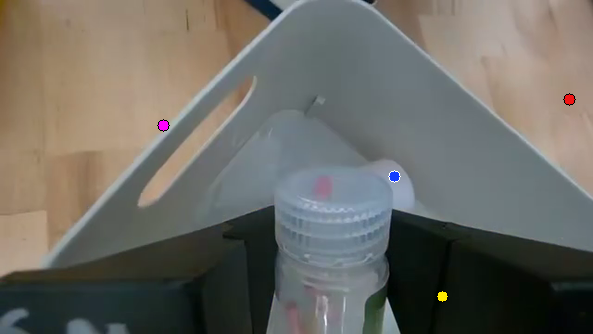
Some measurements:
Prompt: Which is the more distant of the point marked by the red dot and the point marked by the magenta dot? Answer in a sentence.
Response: I think the point marked by the red dot.

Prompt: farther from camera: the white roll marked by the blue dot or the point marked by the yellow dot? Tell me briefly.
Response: Farther: the white roll marked by the blue dot

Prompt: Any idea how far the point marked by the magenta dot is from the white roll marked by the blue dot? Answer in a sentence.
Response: The distance is about 13 centimeters.

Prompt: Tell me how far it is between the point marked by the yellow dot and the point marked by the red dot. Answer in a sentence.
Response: They're about 27 centimeters apart.

